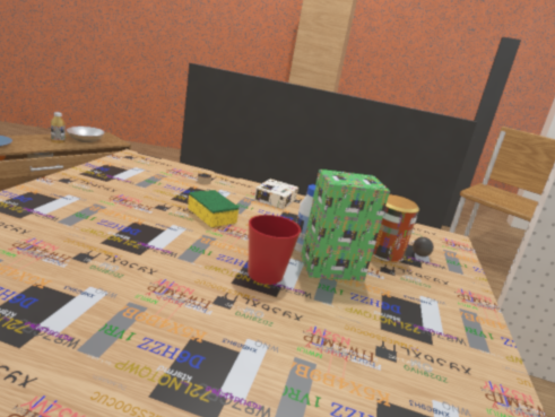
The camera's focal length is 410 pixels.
Q1. nearer the camera? the cup @ <270, 249> or the sponge @ <213, 208>
A1. The cup

Q2. nearer the camera? the surface at <230, 217> or the box @ <343, 225>
A2. The box @ <343, 225>

Q3. nearer the camera? the surface at <428, 323> or the surface at <304, 255>
A3. The surface at <428, 323>

Q4. nearer the camera? the surface at <265, 194> or the surface at <302, 213>
A4. The surface at <302, 213>

Q5. nearer the camera? the surface at <381, 162> or the surface at <516, 392>
A5. The surface at <516, 392>

